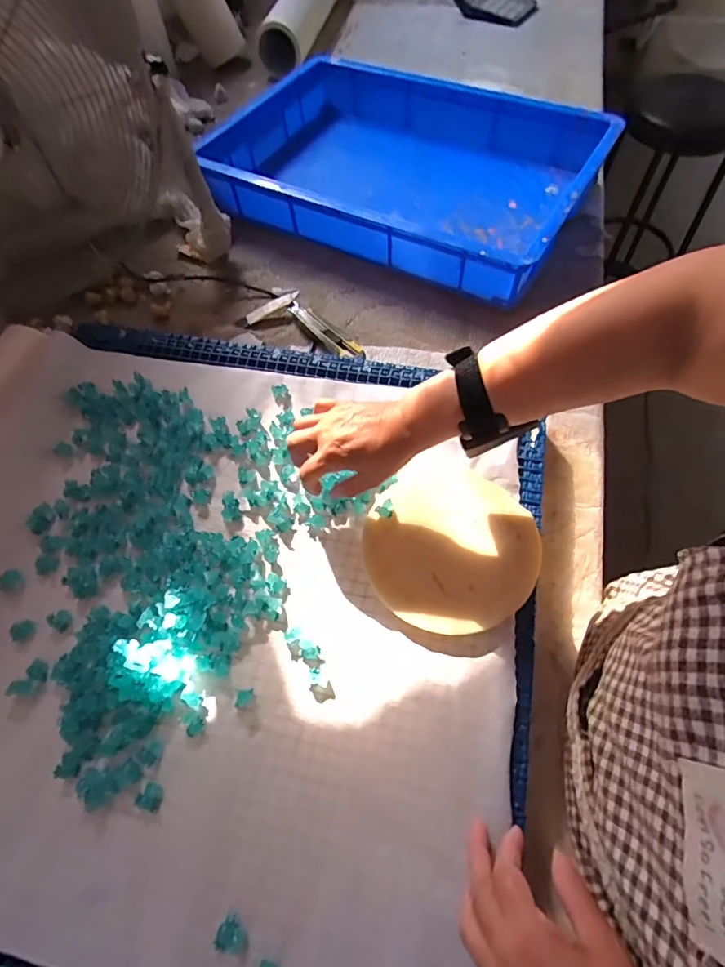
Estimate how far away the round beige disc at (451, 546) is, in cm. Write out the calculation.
Edges: (361, 548), (542, 548)
Real size ≈ 17.2 cm
Size in pixels = 542 - 361 = 181 px
Focal length ≈ 480 px
Distance from the camera = focal length × real size / size in pixels = 480 × 17.2 / 181 = 45.6 cm
